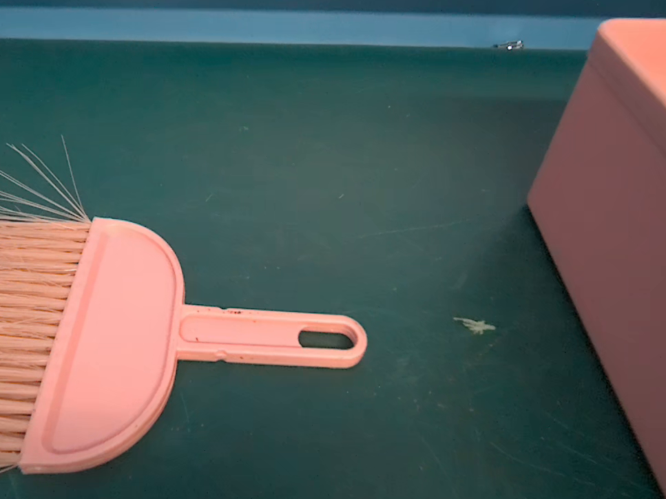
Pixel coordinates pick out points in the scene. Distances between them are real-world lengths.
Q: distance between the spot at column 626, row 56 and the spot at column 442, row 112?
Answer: Between the spot at column 626, row 56 and the spot at column 442, row 112, the distance is 11.0 centimeters.
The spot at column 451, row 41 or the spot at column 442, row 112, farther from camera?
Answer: Ranking the spot at column 451, row 41 and the spot at column 442, row 112 by depth, the farther comes out as the spot at column 451, row 41.
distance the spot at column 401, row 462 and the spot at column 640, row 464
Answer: The segment joining the spot at column 401, row 462 and the spot at column 640, row 464 has a length of 8.4 centimeters.
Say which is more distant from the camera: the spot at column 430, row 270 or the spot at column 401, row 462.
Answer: Of the pair the spot at column 430, row 270 and the spot at column 401, row 462, the one farther out is the spot at column 430, row 270.
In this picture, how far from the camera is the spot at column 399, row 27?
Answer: The distance between the lens and the spot at column 399, row 27 is 41.4 centimeters.
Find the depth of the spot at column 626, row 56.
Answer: The distance from the camera to the spot at column 626, row 56 comes out to 22.4 centimeters.
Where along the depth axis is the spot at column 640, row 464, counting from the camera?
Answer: The photo places the spot at column 640, row 464 at a depth of 20.3 centimeters.
